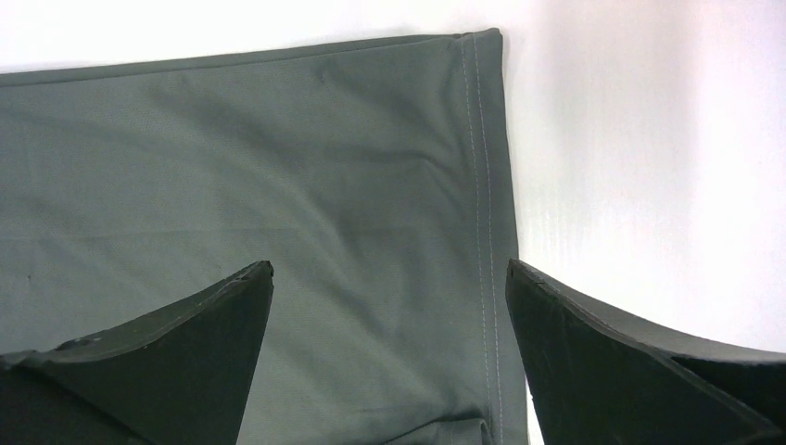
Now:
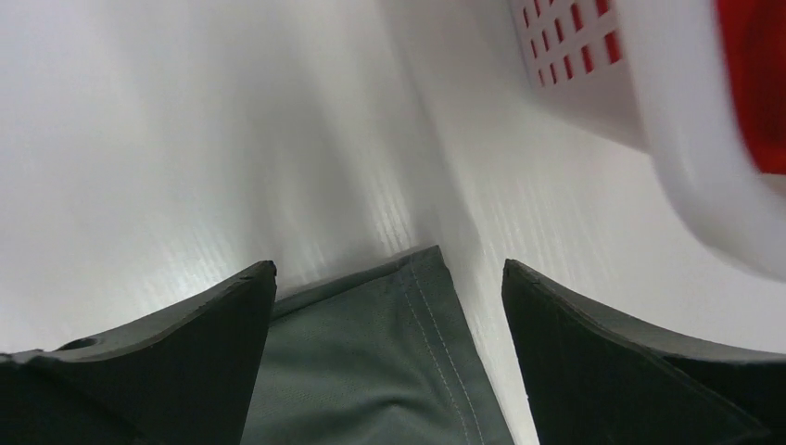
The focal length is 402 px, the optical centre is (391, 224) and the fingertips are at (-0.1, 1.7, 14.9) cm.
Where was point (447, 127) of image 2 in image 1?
out of view
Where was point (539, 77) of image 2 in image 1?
out of view
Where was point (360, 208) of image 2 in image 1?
out of view
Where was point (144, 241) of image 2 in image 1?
out of view
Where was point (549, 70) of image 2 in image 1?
out of view
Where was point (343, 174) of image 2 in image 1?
out of view
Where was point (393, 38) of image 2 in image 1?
out of view
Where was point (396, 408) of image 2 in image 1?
[426, 161]
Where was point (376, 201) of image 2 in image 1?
out of view
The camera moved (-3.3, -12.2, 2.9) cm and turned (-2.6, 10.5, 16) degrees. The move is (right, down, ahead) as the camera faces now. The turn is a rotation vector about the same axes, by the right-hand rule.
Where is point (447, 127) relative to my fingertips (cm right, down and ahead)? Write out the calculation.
Match in image 1: out of view, so can't triangulate
Depth by eye ≈ 16.2 cm
Right of the camera = (x - centre x) · depth / focal length = (447 - 391) · 16.2 / 402 = 2.3 cm
Down from the camera = (y - centre y) · depth / focal length = (127 - 224) · 16.2 / 402 = -3.9 cm
Offset = (right, down, depth) - fingertips = (2.3, -3.9, 16.2) - (-0.1, 1.7, 14.9) = (2.4, -5.6, 1.3) cm
Would closing now pinch that exact spot? no
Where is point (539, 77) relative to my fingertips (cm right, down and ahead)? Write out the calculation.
Match in image 1: out of view, so can't triangulate
Depth by eye ≈ 14.9 cm
Right of the camera = (x - centre x) · depth / focal length = (539 - 391) · 14.9 / 402 = 5.5 cm
Down from the camera = (y - centre y) · depth / focal length = (77 - 224) · 14.9 / 402 = -5.4 cm
Offset = (right, down, depth) - fingertips = (5.5, -5.4, 14.9) - (-0.1, 1.7, 14.9) = (5.6, -7.1, 0.0) cm
Would closing now pinch that exact spot? no
